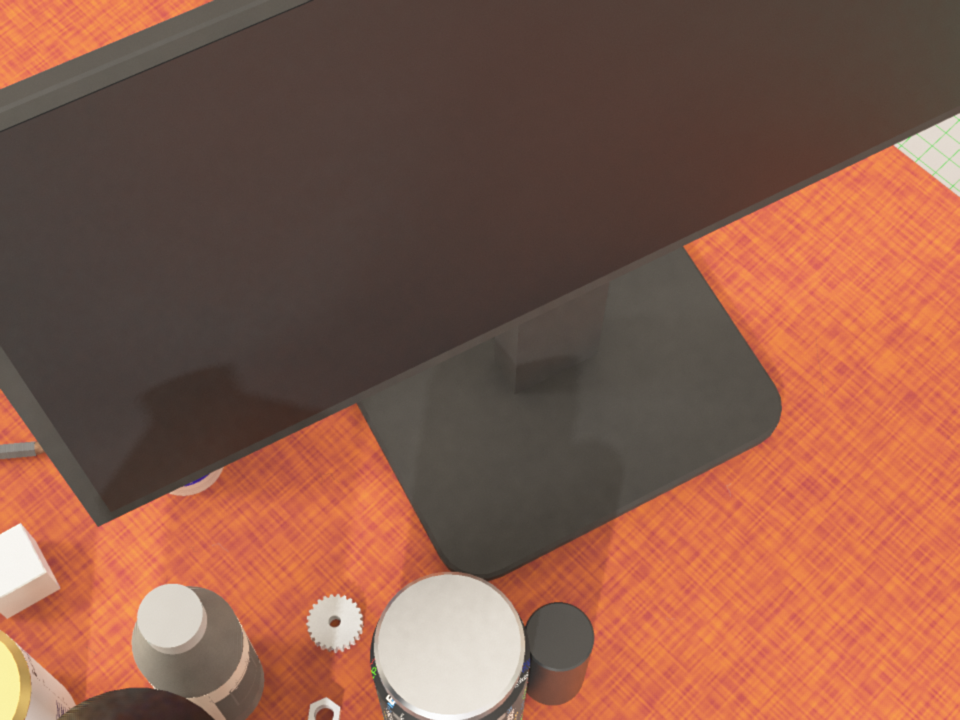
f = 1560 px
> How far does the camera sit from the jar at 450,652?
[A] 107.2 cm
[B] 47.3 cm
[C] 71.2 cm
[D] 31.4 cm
[C] 71.2 cm
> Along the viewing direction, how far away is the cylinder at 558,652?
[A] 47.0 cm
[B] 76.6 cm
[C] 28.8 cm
[B] 76.6 cm
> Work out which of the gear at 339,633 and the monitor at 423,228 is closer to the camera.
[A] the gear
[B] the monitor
[B] the monitor
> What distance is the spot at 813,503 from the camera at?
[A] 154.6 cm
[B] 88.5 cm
[B] 88.5 cm
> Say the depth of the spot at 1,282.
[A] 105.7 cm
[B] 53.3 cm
[B] 53.3 cm
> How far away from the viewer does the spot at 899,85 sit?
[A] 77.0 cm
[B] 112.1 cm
[A] 77.0 cm
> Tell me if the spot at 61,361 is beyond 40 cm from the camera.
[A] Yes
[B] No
[A] Yes
